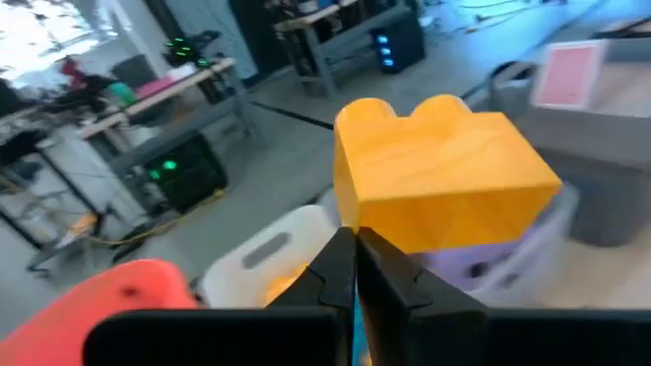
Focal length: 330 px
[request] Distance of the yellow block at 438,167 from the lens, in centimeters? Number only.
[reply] 11.5
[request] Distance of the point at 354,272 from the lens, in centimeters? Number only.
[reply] 7.4
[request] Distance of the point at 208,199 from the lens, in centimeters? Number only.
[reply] 273.8
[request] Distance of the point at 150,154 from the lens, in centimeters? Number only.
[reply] 250.6
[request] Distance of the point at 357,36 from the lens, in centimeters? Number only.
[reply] 346.9
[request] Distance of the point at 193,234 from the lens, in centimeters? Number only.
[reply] 237.1
